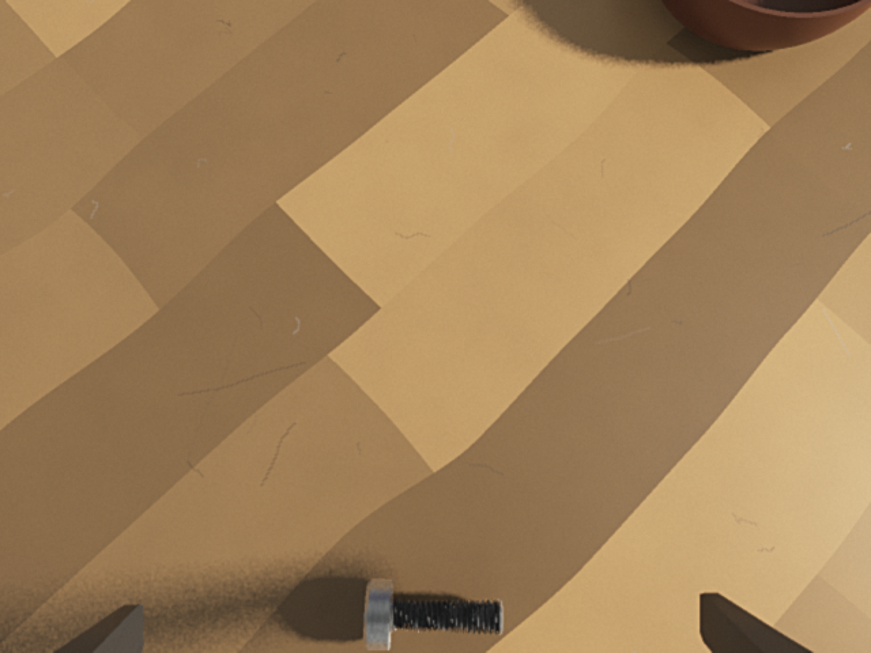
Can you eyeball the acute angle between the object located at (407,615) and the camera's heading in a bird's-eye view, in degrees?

88°

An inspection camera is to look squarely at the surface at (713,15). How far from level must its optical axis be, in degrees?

8°

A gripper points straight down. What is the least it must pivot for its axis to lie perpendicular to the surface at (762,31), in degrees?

82°

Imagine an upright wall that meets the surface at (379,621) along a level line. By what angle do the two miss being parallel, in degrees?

87°

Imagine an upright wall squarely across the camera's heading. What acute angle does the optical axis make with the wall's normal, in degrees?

76°

